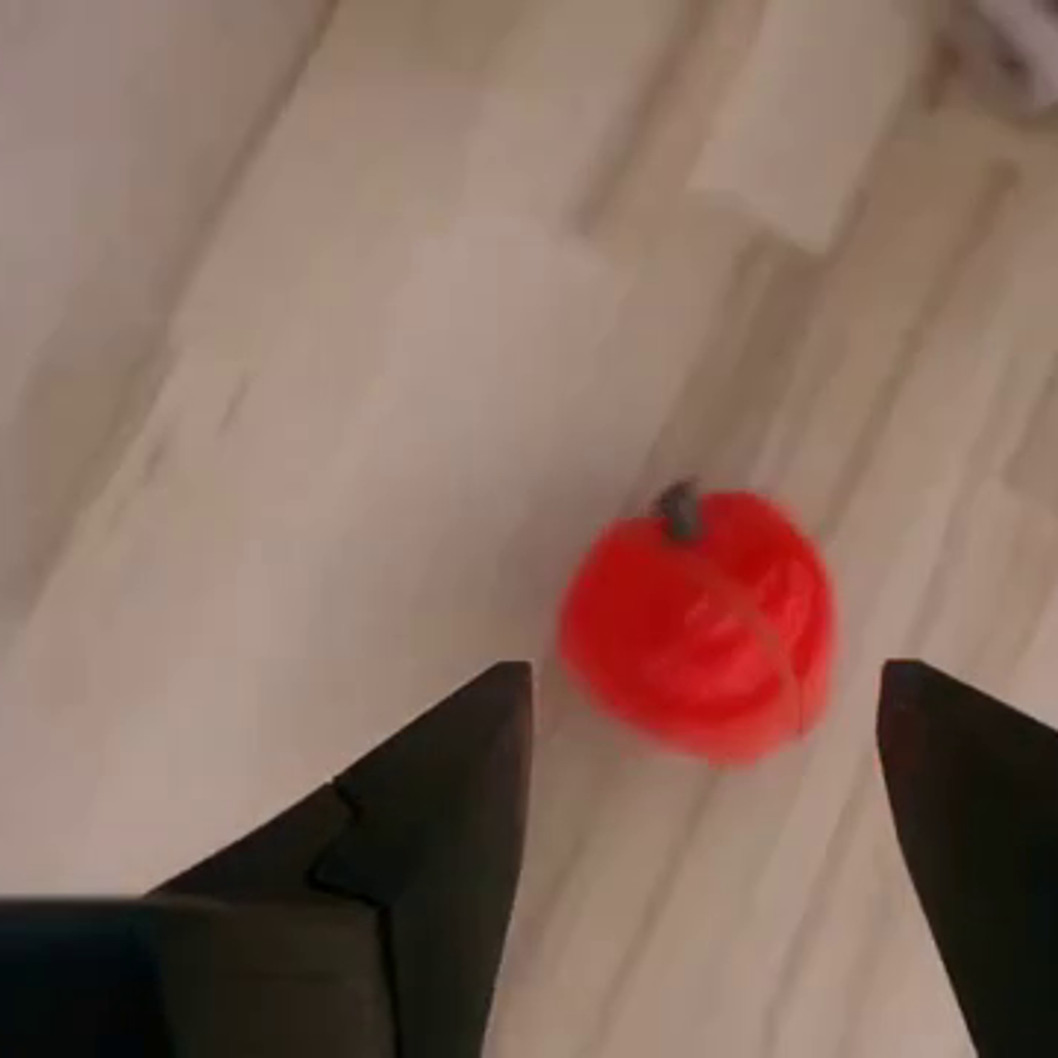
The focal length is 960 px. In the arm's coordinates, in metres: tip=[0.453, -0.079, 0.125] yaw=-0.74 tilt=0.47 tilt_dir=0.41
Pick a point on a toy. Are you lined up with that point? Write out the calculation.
Toy: pixel (697, 624)
Spot straight below the gripper: (593, 657)
Error right in the picture: about 0.019 m
Error up in the picture: about 0.007 m
Picture right, in the arm's axes = (cos(yaw), sin(yaw)) = (cos(-0.74), sin(-0.74)) = (0.738, -0.674)
Picture up, in the arm's axes = (-sin(yaw), cos(yaw)) = (0.674, 0.738)
Move = error right * picture right + error up * picture up = 0.019 * (0.738, -0.674) + 0.007 * (0.674, 0.738) = (0.019, -0.008) m
Goal = tip + move = (0.453, -0.079) + (0.019, -0.008) = (0.472, -0.087) m
Distance to move = sqrt(0.019^2 + (-0.008)^2) = 0.021 m
Lined up (within 0.02 m)? 0.021 >= 0.02, so no
